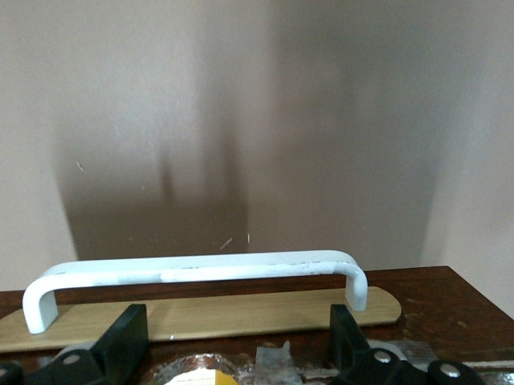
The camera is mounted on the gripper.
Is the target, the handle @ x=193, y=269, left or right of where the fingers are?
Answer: left
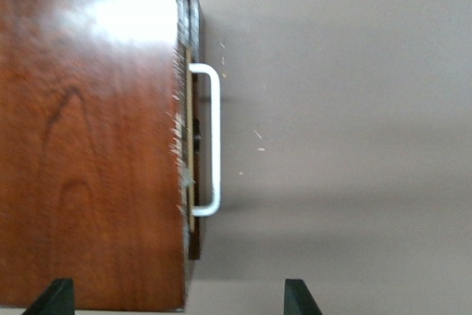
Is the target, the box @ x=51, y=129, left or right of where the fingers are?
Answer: left
